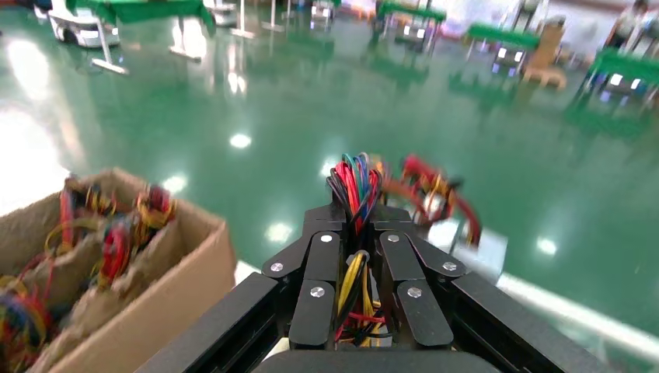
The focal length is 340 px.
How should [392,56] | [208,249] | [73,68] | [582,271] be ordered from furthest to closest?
[392,56] → [73,68] → [582,271] → [208,249]

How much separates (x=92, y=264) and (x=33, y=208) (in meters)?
0.116

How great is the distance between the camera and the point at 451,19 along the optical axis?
15.605ft

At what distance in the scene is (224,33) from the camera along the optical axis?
14.264ft

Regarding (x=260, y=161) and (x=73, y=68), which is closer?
(x=260, y=161)

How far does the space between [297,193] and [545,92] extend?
3.122 m

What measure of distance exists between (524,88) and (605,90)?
1039 mm

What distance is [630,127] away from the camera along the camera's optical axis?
3012 millimetres

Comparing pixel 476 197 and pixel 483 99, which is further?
pixel 483 99

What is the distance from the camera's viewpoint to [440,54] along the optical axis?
4359 mm

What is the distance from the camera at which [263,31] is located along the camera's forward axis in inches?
180.67

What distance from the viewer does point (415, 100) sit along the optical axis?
123.03 inches

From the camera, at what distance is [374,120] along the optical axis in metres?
2.746

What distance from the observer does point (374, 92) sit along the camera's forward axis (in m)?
3.214

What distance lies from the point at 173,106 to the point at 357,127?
1469 mm

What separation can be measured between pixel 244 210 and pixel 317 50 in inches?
114.98

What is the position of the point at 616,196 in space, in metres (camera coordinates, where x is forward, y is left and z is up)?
(2.153, -1.828, -0.038)

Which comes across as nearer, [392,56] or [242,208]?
[242,208]

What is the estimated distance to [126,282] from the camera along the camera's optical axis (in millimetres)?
447

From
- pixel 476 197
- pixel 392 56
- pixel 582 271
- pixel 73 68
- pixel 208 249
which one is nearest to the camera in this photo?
pixel 208 249

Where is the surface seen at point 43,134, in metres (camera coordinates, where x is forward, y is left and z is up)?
(2.241, 1.924, 0.376)

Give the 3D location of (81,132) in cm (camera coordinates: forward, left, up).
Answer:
(229.0, 170.5, 39.4)

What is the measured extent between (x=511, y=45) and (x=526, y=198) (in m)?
2.935
